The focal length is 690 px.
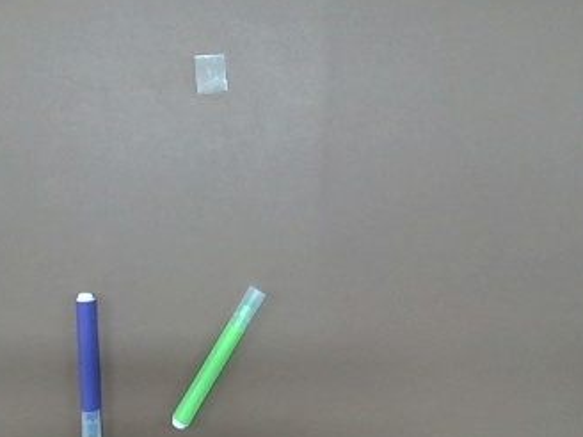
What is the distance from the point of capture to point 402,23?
550 mm

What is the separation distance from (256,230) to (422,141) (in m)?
0.146

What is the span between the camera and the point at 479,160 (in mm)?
565

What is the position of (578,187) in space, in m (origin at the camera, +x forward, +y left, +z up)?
(0.578, -0.225, 0.023)

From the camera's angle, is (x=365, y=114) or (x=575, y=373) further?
(x=575, y=373)

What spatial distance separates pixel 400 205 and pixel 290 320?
0.126 meters

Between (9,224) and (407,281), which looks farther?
(407,281)

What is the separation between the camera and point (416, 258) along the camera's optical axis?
56.3 cm

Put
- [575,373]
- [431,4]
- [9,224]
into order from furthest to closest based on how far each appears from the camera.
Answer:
[575,373]
[431,4]
[9,224]

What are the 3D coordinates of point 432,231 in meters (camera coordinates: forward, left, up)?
(0.563, -0.110, -0.012)

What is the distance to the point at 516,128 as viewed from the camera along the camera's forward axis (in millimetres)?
567

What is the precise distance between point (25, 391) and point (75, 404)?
4.1cm

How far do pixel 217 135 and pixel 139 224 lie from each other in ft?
0.301

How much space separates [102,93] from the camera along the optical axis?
0.521 m

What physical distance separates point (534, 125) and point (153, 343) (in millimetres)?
345

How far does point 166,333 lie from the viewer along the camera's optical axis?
538 millimetres

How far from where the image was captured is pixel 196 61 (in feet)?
1.738

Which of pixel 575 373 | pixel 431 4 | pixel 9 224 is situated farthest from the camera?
pixel 575 373

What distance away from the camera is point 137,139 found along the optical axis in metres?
0.527

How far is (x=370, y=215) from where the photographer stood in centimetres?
55.5

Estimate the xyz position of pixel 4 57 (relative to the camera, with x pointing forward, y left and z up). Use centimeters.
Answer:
(51.0, 21.8, 12.2)

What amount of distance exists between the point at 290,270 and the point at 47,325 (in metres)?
0.198

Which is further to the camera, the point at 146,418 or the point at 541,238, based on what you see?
the point at 541,238
